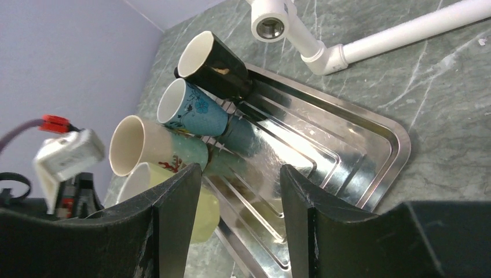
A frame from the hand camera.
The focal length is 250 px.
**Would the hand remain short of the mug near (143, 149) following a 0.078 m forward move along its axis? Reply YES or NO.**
YES

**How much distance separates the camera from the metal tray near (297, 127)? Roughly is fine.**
roughly 0.36 m

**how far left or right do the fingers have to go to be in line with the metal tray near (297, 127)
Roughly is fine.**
0.07 m right

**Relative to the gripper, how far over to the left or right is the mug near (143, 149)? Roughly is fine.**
0.14 m left

